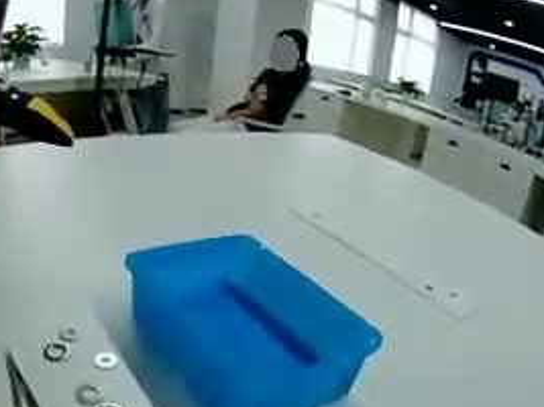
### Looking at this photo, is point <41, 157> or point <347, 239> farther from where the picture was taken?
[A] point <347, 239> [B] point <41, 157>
B

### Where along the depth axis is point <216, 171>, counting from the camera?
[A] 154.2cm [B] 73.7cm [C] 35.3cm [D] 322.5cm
B

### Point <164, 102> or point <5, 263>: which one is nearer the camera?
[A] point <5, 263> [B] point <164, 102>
A

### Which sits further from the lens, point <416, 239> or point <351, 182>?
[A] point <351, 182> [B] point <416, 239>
A

